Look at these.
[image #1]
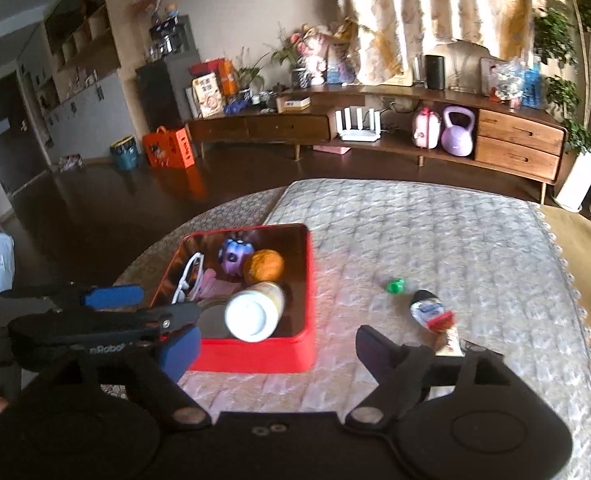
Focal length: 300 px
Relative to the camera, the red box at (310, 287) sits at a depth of 1.0 ft.
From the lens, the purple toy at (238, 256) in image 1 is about 1.2 ft away.
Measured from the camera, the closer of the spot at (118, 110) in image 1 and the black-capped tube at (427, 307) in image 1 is the black-capped tube at (427, 307) in image 1.
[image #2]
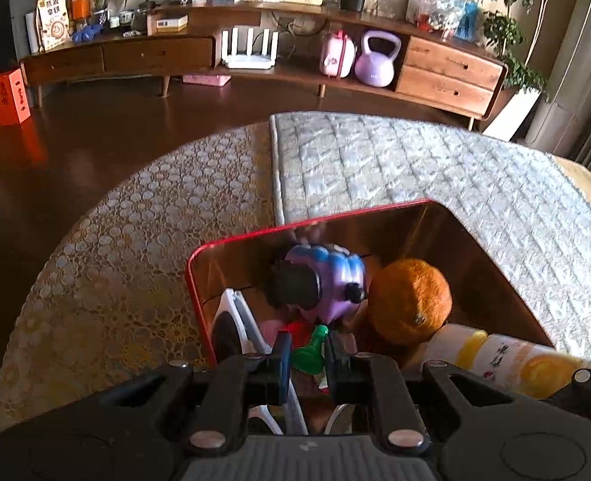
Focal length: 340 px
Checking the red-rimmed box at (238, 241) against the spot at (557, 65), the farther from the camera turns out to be the spot at (557, 65).
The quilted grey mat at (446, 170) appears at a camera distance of 1.3 ft.
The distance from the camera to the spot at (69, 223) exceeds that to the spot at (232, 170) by 1.9 ft.
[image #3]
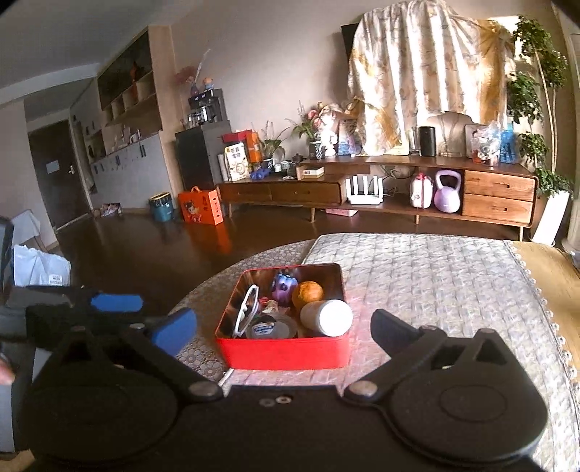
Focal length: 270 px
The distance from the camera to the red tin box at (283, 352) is 1.1 ft.
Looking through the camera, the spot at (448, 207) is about 4.8 ft away.
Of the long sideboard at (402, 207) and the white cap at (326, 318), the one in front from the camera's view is the white cap.
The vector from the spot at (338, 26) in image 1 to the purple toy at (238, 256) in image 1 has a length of 5.7 ft.
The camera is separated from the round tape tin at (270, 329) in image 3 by 1.2 ft.
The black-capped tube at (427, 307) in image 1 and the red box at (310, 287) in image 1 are 0.5 ft apart.
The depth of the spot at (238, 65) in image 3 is 6.7 ft.
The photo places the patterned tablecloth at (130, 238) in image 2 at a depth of 0.9 ft.
